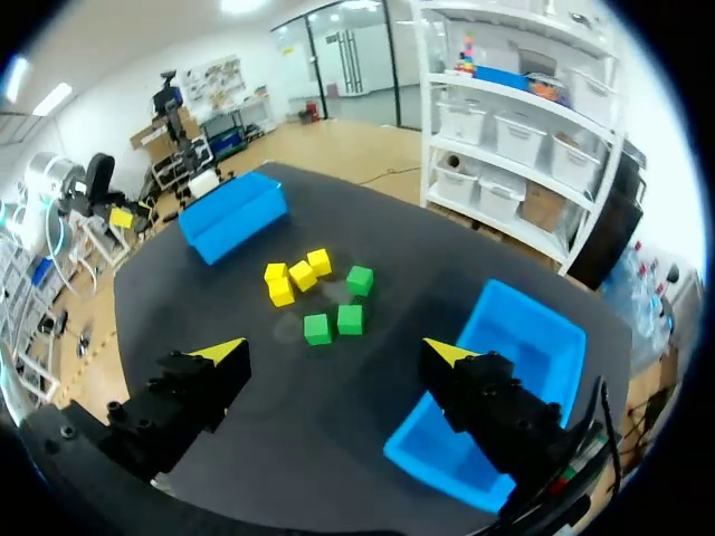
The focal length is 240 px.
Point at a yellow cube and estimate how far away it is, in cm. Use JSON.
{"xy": [304, 276], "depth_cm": 35.1}
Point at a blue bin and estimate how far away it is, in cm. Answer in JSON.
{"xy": [254, 200], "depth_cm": 44.2}
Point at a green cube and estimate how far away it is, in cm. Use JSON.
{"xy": [316, 328], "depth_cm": 28.6}
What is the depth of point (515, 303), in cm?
22.8
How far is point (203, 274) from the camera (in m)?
0.424
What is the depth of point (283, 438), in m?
0.216
